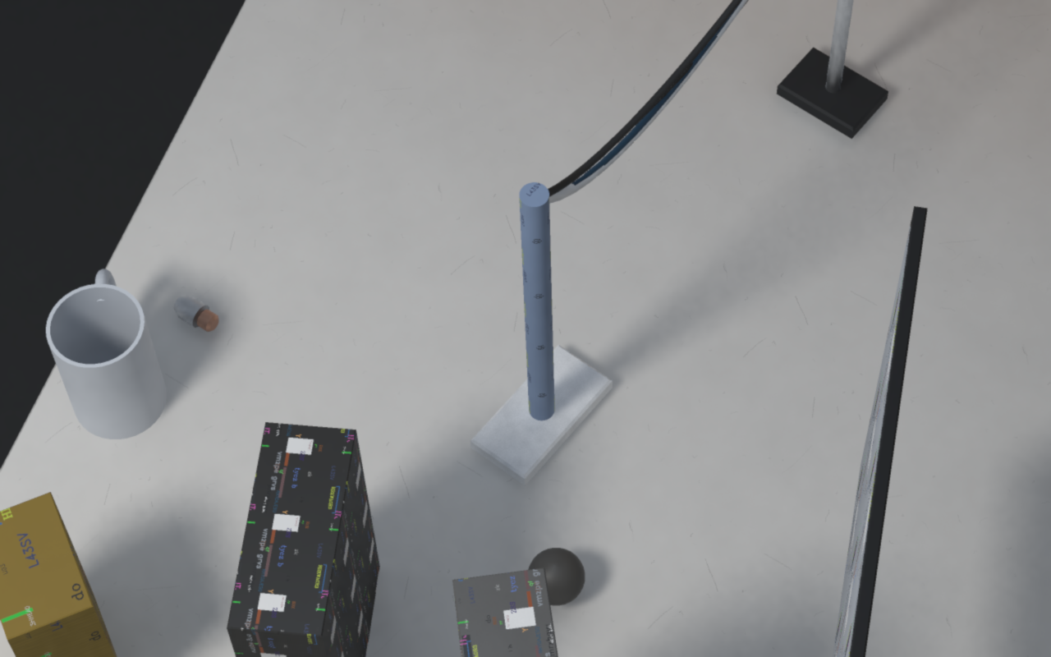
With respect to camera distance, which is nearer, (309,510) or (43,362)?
(309,510)

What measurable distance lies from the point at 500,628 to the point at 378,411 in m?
0.431

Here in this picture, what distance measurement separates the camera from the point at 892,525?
5.872 ft

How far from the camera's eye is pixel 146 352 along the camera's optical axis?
1.784 m

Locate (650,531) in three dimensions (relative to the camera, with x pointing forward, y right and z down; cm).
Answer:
(179.2, 9.5, 15.4)

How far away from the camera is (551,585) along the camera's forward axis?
68.10 inches

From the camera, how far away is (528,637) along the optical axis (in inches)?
56.93

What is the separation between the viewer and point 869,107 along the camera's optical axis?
6.481ft

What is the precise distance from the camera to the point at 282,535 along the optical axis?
155.9cm

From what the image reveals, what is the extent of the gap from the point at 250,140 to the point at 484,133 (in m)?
0.198

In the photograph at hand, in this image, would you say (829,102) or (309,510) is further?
(829,102)

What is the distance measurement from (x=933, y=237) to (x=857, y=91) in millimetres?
148

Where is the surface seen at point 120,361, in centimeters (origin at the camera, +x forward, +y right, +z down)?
(175.6, -30.0, 2.5)

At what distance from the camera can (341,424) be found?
184.6cm

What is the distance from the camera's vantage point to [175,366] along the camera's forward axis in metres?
1.877

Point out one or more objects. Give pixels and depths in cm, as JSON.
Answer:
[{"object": "ball", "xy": [561, 574], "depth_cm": 172.9}, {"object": "mug", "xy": [101, 337], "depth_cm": 184.5}]

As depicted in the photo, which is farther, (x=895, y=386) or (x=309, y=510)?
(x=309, y=510)
